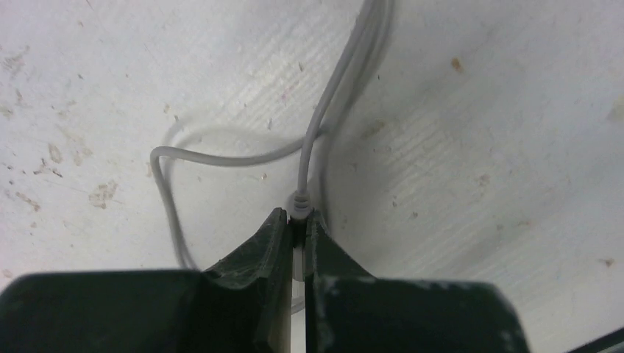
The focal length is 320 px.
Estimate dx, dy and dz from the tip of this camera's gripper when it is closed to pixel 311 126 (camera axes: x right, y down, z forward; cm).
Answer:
(0.6, -4.2, -0.5)

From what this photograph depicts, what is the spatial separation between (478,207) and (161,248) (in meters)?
0.167

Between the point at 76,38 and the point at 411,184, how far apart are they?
0.559ft

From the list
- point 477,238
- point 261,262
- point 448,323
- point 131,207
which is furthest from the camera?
point 131,207

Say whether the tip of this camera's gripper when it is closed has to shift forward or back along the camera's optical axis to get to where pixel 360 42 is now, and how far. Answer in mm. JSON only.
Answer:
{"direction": "back", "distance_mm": 19}

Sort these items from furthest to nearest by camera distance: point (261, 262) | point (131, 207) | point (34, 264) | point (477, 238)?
point (34, 264) → point (131, 207) → point (477, 238) → point (261, 262)

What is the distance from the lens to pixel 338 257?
89 mm

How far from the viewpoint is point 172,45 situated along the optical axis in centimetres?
14.1

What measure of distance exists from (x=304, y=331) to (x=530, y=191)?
132 mm

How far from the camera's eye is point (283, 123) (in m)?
0.146

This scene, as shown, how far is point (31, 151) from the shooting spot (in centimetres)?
17.0

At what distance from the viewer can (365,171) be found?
148 millimetres

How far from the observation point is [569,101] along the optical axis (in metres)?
0.127

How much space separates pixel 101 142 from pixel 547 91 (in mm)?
207

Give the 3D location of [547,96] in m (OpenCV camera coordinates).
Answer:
(0.096, -0.034, 0.127)

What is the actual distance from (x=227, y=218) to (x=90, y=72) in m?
0.096

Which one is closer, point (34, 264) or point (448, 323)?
point (448, 323)

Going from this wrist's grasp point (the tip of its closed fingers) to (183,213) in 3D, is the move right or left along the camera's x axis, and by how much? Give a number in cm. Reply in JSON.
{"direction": "left", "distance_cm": 6.2}

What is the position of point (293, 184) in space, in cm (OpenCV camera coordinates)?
(-0.8, 0.2, 15.5)

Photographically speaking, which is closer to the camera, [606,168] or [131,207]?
[606,168]

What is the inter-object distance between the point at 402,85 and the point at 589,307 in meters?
0.144

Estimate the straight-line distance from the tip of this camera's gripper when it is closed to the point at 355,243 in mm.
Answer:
34

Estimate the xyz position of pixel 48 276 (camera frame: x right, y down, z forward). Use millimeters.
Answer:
(-29, 11, 35)

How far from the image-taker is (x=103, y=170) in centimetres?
16.8

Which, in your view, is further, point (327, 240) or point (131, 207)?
point (131, 207)

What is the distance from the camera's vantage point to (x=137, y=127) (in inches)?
6.17

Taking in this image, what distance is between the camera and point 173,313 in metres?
0.032
